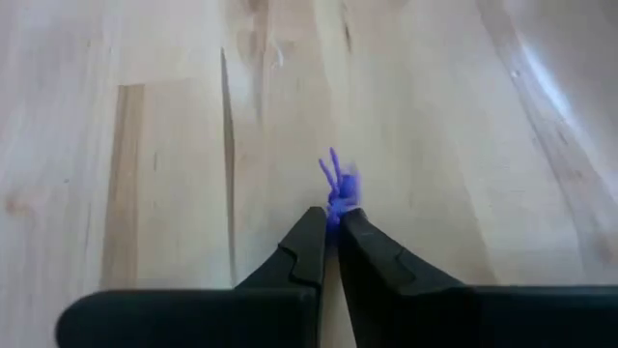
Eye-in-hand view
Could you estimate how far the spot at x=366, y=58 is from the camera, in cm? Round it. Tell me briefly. Close to 13 cm.
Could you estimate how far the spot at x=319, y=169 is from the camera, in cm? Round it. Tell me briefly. Close to 11 cm.
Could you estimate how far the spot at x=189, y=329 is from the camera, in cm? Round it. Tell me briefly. Close to 4 cm.
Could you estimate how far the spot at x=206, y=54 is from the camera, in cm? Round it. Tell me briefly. Close to 13 cm.
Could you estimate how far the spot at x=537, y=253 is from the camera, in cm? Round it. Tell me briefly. Close to 10 cm.
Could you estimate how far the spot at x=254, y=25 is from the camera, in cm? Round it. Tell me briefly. Close to 13 cm.
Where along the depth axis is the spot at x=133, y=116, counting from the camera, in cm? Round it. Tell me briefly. About 12 cm from the camera.
